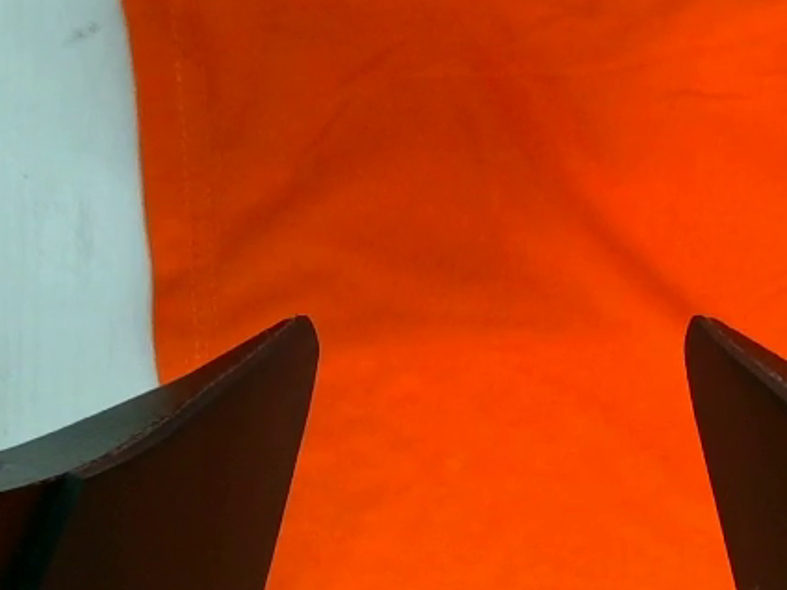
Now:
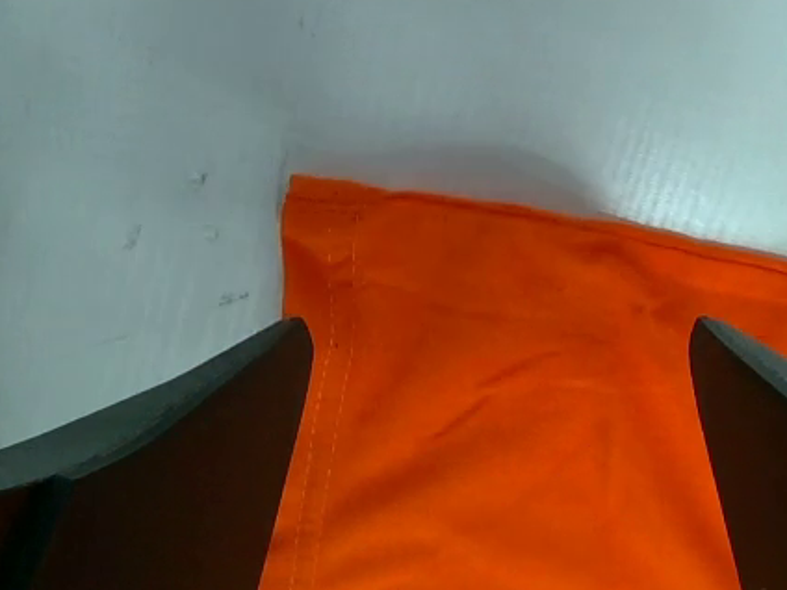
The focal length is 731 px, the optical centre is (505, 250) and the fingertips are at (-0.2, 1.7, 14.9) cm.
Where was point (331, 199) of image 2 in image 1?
out of view
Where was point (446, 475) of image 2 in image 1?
[325, 192]
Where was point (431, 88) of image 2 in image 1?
out of view
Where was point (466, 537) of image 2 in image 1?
[360, 255]
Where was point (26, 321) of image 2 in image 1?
out of view
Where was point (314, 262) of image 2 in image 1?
out of view
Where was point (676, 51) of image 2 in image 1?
out of view
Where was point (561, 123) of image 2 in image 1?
out of view
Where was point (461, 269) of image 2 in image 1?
out of view
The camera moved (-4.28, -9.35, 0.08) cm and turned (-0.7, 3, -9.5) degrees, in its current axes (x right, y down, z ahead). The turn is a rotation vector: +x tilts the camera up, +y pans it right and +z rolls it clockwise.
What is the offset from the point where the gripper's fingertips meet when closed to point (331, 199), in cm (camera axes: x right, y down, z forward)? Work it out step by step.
Same point in image 1: out of view, so can't triangulate
Estimated depth ~ 18.2 cm
Right of the camera = (x - centre x) * depth / focal length = (331 - 505) * 18.2 / 731 = -4.3 cm
Down from the camera = (y - centre y) * depth / focal length = (199 - 250) * 18.2 / 731 = -1.3 cm
From the fingertips = (right, down, depth) - fingertips = (-4.3, -1.3, 18.2) - (-0.2, 1.7, 14.9) = (-4.1, -3.0, 3.3) cm
Between the fingers? no
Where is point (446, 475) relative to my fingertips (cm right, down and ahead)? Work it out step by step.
Same point in image 1: (325, 192)
Lens distortion: small
Without the rotation = (325, 192) rotated by (0.7, -3, 9.5) degrees = (297, 150)
Shift in y = 150 - 475 = -325 px
Pixels from centre = 150 - 250 = -100 px
Depth = (focal length * move down - pixels from centre * move ahead) / shift = (731 * (-9.35) - (-100) * 0.08) / (-325) = (-6834.85 - (-8)) / (-325) = -6826.85 / (-325) = 21.0 cm
Right of the camera = (x - centre x) * depth / focal length = (446 - 505) * 21.0 / 731 = -1.7 cm
Down from the camera = (y - centre y) * depth / focal length = (475 - 250) * 21.0 / 731 = 6.5 cm
From the fingertips = (right, down, depth) - fingertips = (-1.7, 6.5, 21.0) - (-0.2, 1.7, 14.9) = (-1.5, 4.8, 6.1) cm
Between the fingers? no
